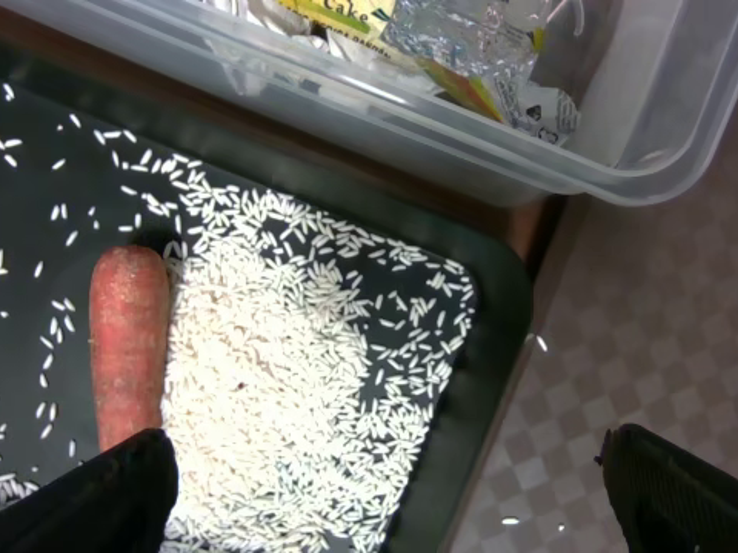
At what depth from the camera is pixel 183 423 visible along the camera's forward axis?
0.199 meters

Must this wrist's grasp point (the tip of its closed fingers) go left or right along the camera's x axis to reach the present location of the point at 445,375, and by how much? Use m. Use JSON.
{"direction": "right", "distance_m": 0.030}

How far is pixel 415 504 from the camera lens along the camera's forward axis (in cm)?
20.8

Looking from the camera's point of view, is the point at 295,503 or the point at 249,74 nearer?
the point at 249,74

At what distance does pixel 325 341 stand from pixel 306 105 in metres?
0.093

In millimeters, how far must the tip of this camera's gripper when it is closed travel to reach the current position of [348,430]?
117

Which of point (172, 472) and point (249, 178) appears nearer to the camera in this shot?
point (172, 472)

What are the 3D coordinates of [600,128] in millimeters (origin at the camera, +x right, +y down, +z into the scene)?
(82, -53, 174)

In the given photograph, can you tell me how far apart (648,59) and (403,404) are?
0.507 feet

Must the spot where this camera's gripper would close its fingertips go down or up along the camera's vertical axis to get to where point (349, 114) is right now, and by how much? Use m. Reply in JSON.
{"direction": "up", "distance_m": 0.092}

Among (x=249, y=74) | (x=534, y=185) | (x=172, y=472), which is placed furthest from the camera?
(x=249, y=74)

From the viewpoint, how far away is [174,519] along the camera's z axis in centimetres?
20.4

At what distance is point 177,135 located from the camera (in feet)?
0.679

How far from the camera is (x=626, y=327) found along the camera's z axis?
0.692ft

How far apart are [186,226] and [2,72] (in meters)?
0.097

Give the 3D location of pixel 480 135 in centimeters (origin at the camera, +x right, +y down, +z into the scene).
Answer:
(2.6, -3.3, 11.6)

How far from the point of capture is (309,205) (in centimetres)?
20.9

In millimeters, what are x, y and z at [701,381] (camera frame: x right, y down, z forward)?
(146, 46, 211)

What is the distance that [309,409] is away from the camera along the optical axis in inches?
8.12

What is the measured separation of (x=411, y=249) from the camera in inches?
8.25

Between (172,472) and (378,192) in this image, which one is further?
(378,192)

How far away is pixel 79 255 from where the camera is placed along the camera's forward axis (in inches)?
8.13

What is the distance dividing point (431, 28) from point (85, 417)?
203mm

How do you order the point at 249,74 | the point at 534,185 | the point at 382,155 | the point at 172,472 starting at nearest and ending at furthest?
the point at 172,472 < the point at 534,185 < the point at 249,74 < the point at 382,155

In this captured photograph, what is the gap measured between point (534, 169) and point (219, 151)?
0.136 metres

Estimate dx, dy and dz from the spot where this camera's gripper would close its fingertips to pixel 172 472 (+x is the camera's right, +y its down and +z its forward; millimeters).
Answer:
(-41, 5, 5)

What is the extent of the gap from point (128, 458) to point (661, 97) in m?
0.161
